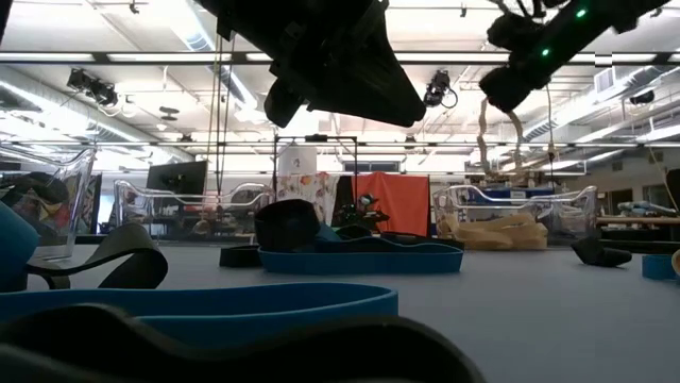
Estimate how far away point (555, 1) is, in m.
0.443
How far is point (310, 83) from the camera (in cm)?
24.5
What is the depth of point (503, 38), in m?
0.480
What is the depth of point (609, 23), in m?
0.399
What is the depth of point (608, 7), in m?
0.394
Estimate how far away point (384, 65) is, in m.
0.227
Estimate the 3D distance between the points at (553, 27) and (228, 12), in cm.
42.6
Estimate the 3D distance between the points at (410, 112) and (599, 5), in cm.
33.4
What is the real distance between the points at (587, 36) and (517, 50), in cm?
8.2
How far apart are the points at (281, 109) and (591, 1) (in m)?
0.391
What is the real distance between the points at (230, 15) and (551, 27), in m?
0.426
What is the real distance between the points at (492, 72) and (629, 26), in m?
0.149
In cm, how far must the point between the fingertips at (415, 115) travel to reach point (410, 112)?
1.5
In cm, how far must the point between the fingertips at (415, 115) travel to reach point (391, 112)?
1.8
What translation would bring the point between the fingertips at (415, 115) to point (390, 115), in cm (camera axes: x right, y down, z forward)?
-1.9, 0.0, -0.2
